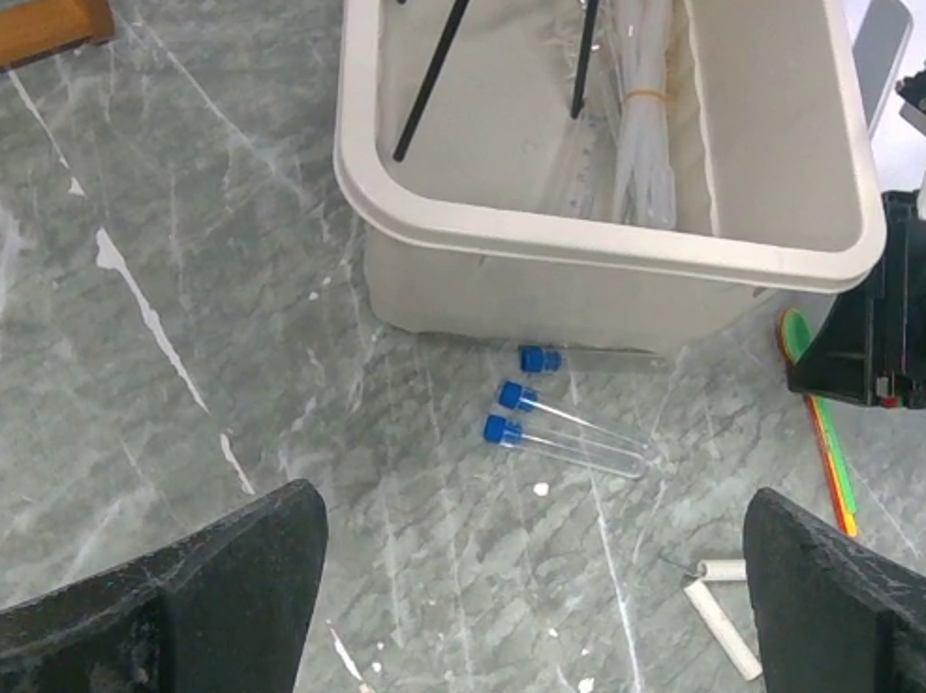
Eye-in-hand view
finger-to-beige plastic tub at pixel column 564, row 295 gap: 8.0 inches
